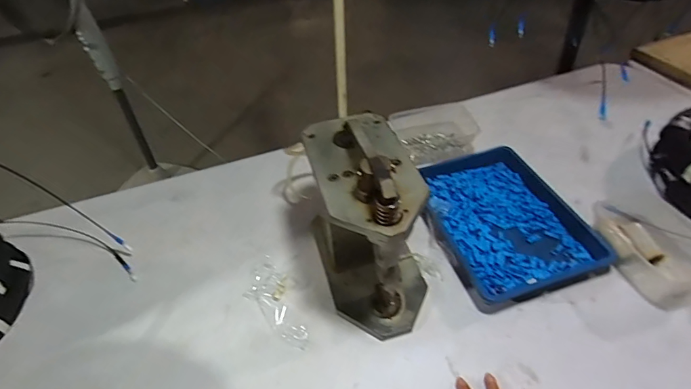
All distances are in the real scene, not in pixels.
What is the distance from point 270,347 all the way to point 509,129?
27.94 inches

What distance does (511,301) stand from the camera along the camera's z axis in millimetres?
646

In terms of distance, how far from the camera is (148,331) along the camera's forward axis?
64.7cm

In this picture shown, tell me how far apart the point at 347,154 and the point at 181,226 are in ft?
1.373

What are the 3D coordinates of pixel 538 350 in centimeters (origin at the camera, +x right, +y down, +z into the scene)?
(27.8, 22.5, 59.5)

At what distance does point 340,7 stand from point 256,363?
2.107 ft

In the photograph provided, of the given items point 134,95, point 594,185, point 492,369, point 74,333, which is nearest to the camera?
point 492,369

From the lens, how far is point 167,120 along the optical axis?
1709mm

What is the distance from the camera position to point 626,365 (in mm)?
569

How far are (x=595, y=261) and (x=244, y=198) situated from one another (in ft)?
2.133

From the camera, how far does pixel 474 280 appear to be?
0.669m

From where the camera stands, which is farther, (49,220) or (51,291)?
(49,220)

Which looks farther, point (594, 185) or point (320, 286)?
point (594, 185)

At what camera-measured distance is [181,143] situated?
180.1 cm

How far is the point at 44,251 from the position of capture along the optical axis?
2.454ft

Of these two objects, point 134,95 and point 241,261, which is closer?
point 241,261

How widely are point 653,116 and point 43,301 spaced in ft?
4.214

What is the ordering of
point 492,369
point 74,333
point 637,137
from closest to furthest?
point 492,369 → point 74,333 → point 637,137

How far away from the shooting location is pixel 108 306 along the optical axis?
0.686 meters

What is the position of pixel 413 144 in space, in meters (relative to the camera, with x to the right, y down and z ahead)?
(0.151, -0.110, 0.914)

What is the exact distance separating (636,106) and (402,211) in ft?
2.611

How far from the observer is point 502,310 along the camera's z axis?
64.2 centimetres

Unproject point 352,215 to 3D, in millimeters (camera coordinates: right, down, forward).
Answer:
(9, 26, 505)
